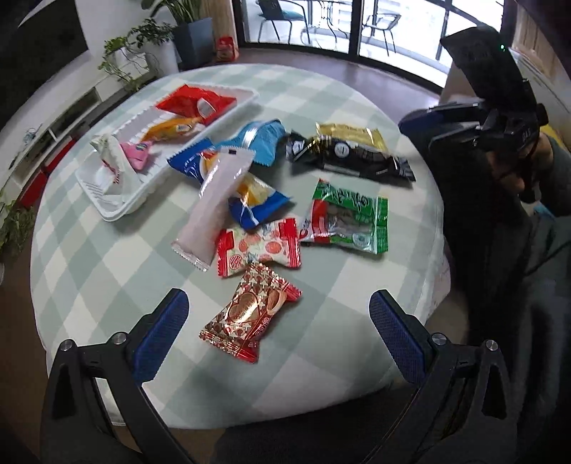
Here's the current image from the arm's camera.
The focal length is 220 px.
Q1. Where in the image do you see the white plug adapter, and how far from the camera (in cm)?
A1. The camera can't see the white plug adapter from here.

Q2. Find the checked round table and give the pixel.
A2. (107, 271)

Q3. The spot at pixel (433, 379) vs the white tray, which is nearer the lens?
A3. the spot at pixel (433, 379)

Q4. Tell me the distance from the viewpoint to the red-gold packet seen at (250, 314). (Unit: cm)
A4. 16.2 centimeters

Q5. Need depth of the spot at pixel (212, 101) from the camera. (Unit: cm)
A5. 29.3 centimeters

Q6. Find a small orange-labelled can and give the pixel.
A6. I'd need a view that shows the small orange-labelled can, and this one doesn't.

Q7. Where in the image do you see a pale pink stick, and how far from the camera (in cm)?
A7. (217, 200), 19.1 centimeters

